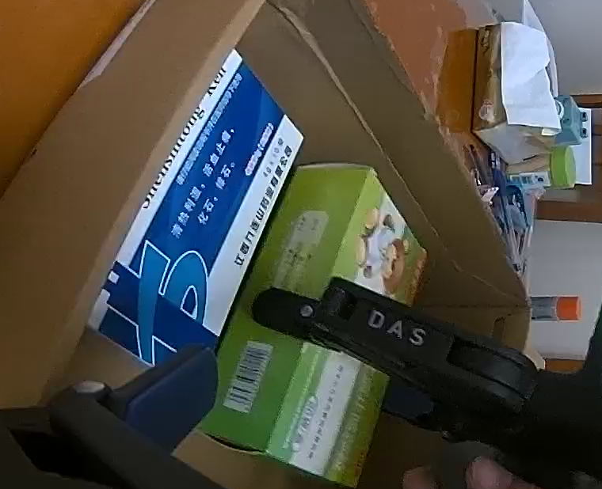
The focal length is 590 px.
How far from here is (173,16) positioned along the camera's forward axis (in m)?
0.202

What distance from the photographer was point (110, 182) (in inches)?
6.02

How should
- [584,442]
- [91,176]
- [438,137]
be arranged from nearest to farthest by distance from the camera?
1. [91,176]
2. [584,442]
3. [438,137]

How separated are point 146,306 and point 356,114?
142 millimetres

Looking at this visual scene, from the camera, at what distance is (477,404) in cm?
21.3

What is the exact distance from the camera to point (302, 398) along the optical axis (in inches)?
10.29

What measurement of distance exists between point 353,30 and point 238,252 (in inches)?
4.42

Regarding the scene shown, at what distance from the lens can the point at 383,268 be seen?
31.1 centimetres

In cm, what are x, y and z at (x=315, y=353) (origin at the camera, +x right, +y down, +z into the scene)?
(0.6, 4.9, 26.6)

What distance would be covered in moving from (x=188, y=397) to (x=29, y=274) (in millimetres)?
60

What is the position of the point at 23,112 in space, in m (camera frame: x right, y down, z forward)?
(-0.117, -0.051, 0.222)

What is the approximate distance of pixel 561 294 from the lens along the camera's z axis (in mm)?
1308

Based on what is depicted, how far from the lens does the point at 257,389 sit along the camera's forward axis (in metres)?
0.261

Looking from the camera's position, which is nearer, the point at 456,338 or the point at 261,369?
the point at 456,338

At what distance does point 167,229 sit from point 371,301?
0.090 meters

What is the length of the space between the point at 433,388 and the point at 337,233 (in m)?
0.095

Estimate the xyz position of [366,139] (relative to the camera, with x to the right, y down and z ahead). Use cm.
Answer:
(3.4, -5.5, 30.8)

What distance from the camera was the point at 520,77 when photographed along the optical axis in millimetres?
564

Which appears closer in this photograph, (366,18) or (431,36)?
(366,18)

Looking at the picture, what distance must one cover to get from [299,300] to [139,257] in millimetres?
71

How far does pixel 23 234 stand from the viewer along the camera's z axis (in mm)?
169

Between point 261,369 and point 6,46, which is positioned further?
point 261,369

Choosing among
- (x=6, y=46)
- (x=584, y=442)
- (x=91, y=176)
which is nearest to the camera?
(x=91, y=176)
